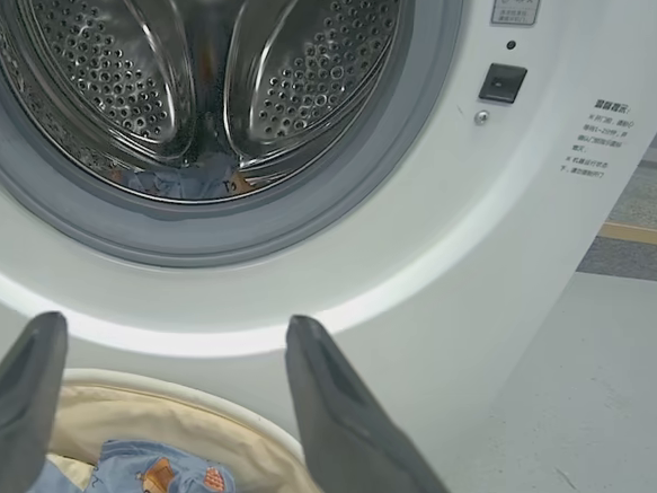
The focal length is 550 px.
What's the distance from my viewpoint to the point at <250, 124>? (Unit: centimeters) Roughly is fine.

72 cm.

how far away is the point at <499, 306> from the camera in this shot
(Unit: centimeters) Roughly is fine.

44 cm.

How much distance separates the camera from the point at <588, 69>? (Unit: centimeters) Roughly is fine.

36 cm.

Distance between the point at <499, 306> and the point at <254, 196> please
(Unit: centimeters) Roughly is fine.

20 cm.

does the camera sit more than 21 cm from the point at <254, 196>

Yes.

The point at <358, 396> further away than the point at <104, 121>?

No.

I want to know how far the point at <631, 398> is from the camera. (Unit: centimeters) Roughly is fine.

94 cm.

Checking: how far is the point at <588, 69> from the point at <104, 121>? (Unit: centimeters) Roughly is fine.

55 cm.

